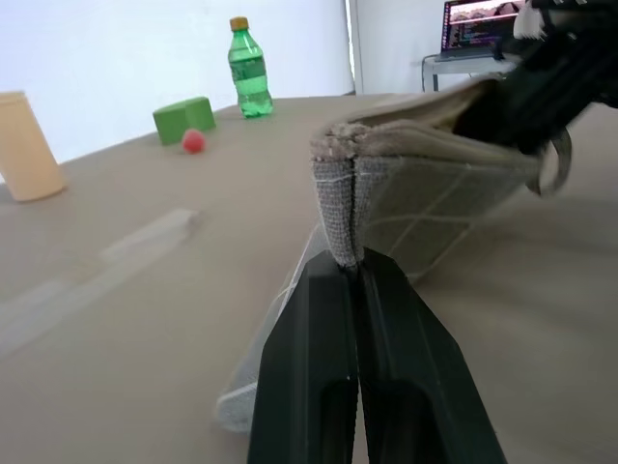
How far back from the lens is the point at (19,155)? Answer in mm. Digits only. 460
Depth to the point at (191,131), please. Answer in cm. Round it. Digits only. 57
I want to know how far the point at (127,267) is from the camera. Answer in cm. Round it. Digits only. 28
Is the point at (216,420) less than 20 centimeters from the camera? Yes
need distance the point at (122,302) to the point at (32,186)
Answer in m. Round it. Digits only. 0.35
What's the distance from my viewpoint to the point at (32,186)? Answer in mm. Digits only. 478
